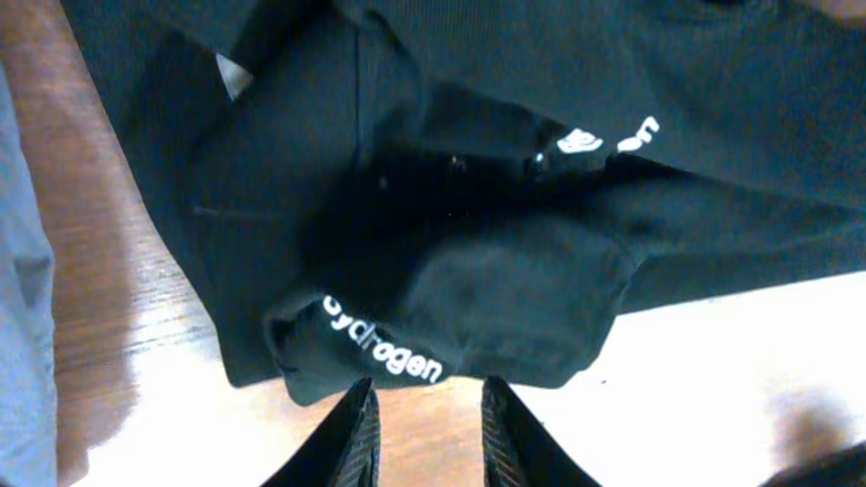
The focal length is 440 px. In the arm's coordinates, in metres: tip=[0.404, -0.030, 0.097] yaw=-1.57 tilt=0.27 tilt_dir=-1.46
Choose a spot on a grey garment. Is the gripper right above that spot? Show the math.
Grey garment: pixel (29, 391)
Going straight down, the gripper lands at: (367, 229)
Offset right in the image ≈ -0.115 m
Offset up in the image ≈ -0.032 m
Image right, in the arm's axes = (cos(yaw), sin(yaw)) = (cos(-1.57), sin(-1.57)) = (0.001, -1.000)
Image up, in the arm's axes = (-sin(yaw), cos(yaw)) = (1.000, 0.001)
Move = offset right · image right + offset up · image up = -0.115 · (0.001, -1.000) + (-0.032) · (1.000, 0.001) = (-0.032, 0.115) m
Target = tip + move = (0.404, -0.030) + (-0.032, 0.115) = (0.372, 0.085) m
Distance to move = √((-0.032)² + 0.115²) = 0.119 m
Lined up (within 0.02 m)? 0.119 ≥ 0.02, so no
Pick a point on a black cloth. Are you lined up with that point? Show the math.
Black cloth: pixel (386, 188)
Going straight down, the gripper lands at: (367, 229)
Offset right in the image ≈ 0.009 m
Offset up in the image ≈ 0.017 m
Image right, in the arm's axes = (cos(yaw), sin(yaw)) = (cos(-1.57), sin(-1.57)) = (0.001, -1.000)
Image up, in the arm's axes = (-sin(yaw), cos(yaw)) = (1.000, 0.001)
Move = offset right · image right + offset up · image up = 0.009 · (0.001, -1.000) + 0.017 · (1.000, 0.001) = (0.017, -0.009) m
Target = tip + move = (0.404, -0.030) + (0.017, -0.009) = (0.421, -0.039) m
Distance to move = √(0.017² + (-0.009)²) = 0.019 m
Lined up (within 0.02 m)? 0.019 < 0.02, so yes
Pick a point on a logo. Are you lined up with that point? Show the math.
Logo: pixel (403, 363)
Going straight down, the gripper lands at: (367, 229)
Offset right in the image ≈ 0.007 m
Offset up in the image ≈ -0.043 m
Image right, in the arm's axes = (cos(yaw), sin(yaw)) = (cos(-1.57), sin(-1.57)) = (0.001, -1.000)
Image up, in the arm's axes = (-sin(yaw), cos(yaw)) = (1.000, 0.001)
Move = offset right · image right + offset up · image up = 0.007 · (0.001, -1.000) + (-0.043) · (1.000, 0.001) = (-0.043, -0.007) m
Target = tip + move = (0.404, -0.030) + (-0.043, -0.007) = (0.361, -0.037) m
Distance to move = √((-0.043)² + (-0.007)²) = 0.044 m
Lined up (within 0.02 m)? 0.044 ≥ 0.02, so no
